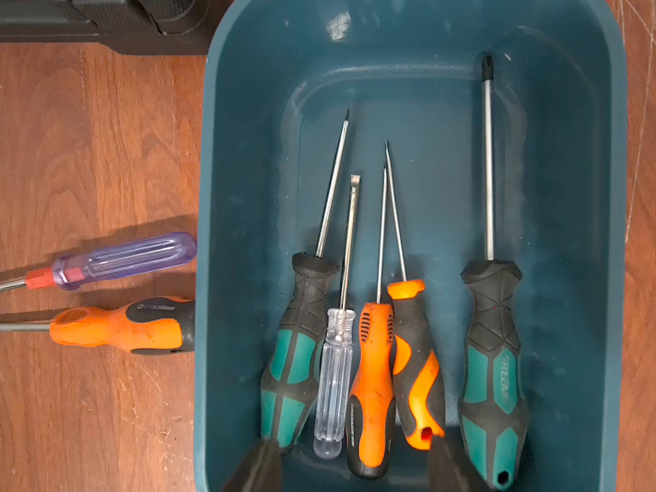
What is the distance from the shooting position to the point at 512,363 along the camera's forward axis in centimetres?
16.5

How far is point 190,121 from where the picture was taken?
8.99 inches

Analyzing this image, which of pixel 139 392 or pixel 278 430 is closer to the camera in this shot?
pixel 278 430

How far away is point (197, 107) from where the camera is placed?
0.747 ft

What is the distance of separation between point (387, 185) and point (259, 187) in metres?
0.069

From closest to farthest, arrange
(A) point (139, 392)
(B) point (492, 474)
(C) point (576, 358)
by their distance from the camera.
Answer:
(C) point (576, 358)
(B) point (492, 474)
(A) point (139, 392)

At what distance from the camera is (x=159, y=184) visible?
0.761 ft

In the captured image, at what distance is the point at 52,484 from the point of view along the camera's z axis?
24.3 cm

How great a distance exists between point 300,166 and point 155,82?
0.337 ft

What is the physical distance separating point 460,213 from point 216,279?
129 mm

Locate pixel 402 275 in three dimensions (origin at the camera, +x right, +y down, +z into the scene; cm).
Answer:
(4.2, 1.5, 19.8)

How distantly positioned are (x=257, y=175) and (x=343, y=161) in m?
0.049

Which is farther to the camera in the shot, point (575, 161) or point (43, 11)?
point (43, 11)

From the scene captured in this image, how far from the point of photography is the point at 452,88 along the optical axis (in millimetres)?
197

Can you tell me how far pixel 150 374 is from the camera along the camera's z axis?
0.232 meters

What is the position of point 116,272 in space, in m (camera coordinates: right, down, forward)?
(-0.121, 0.015, 0.224)

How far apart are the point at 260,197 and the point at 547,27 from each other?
0.152 m

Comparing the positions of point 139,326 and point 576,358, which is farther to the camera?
point 139,326

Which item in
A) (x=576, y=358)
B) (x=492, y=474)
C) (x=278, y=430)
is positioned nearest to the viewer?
(x=576, y=358)

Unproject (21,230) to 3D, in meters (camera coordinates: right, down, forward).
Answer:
(-0.192, -0.009, 0.250)

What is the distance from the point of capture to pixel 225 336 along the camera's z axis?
0.175 meters

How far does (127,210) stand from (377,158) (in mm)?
155

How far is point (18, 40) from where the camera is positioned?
222 millimetres
